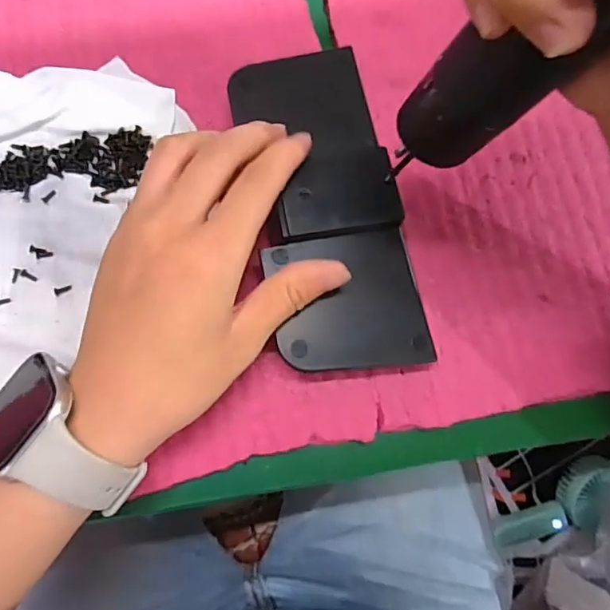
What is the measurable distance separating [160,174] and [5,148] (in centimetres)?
10.8

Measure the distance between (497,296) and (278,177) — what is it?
13.4 centimetres

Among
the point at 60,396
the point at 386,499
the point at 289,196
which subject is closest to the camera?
the point at 60,396

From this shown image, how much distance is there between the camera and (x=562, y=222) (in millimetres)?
302

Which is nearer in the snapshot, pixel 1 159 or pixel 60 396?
pixel 60 396

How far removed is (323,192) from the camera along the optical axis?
25.9 centimetres

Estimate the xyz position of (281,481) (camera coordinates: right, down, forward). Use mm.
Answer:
(-12, 82, 274)

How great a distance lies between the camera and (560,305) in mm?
297

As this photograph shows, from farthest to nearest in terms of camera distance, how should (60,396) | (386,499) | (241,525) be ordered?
(241,525) > (386,499) > (60,396)

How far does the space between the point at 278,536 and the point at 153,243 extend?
0.378 meters

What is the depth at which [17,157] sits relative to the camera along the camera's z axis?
26.7 centimetres

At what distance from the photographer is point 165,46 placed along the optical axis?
0.963ft

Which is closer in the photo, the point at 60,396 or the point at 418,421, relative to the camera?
the point at 60,396

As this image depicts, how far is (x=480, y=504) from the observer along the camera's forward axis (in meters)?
0.525

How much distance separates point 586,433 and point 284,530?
29.4 centimetres

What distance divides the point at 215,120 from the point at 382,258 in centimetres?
11.7

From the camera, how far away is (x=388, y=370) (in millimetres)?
278

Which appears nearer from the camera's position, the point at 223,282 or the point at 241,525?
the point at 223,282

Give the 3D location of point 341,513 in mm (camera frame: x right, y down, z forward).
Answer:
(27, 168, 484)

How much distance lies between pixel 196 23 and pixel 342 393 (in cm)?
22.1

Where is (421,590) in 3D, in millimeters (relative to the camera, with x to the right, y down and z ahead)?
(87, 215, 469)

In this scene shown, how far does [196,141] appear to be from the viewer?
0.228 m

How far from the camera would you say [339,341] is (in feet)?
0.844
